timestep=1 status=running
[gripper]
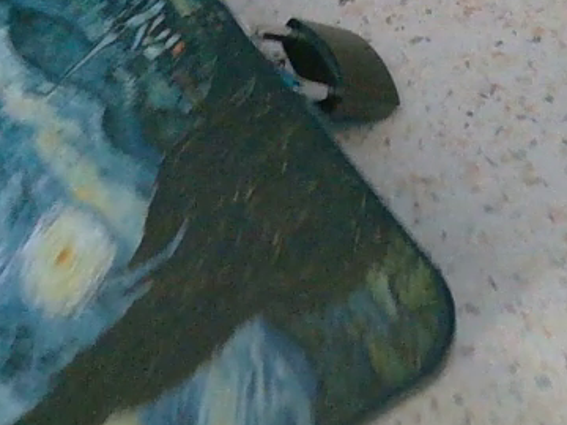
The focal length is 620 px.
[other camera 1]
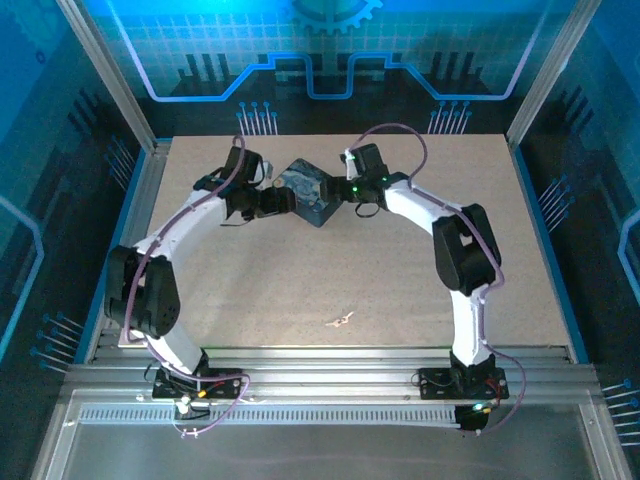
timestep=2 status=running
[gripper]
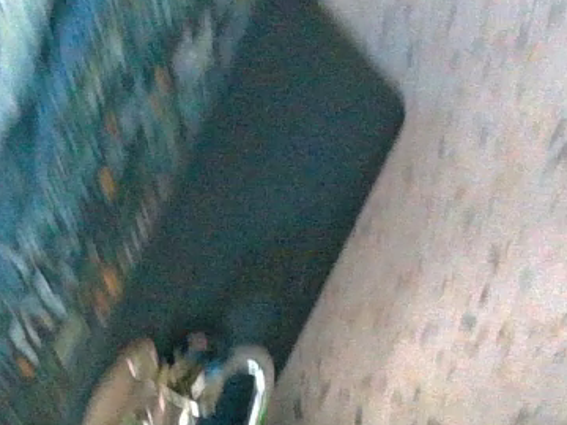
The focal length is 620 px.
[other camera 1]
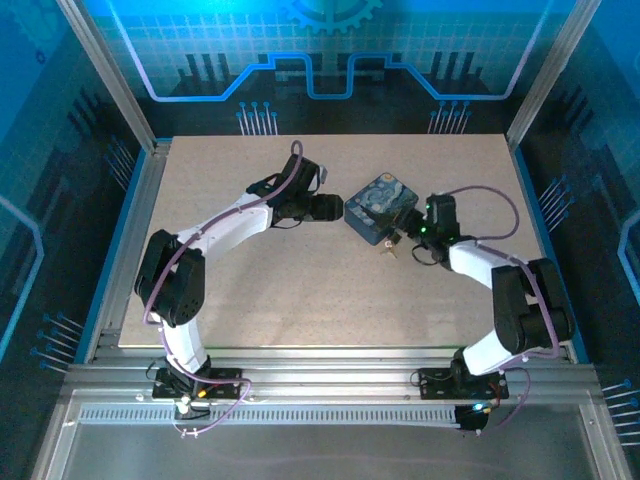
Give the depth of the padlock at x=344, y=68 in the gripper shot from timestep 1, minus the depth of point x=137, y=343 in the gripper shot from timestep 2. 2.9 in
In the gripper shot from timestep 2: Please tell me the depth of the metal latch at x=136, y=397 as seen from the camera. about 4.2 in
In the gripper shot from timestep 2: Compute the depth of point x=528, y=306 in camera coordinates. about 5.5 in
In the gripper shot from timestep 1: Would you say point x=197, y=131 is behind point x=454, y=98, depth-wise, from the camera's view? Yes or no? no
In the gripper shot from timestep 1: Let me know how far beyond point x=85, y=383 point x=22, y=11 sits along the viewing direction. about 1.3 in
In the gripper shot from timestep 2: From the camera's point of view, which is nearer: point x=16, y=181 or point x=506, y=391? point x=16, y=181
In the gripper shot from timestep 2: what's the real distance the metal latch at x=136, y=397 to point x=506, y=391 about 3.2 in
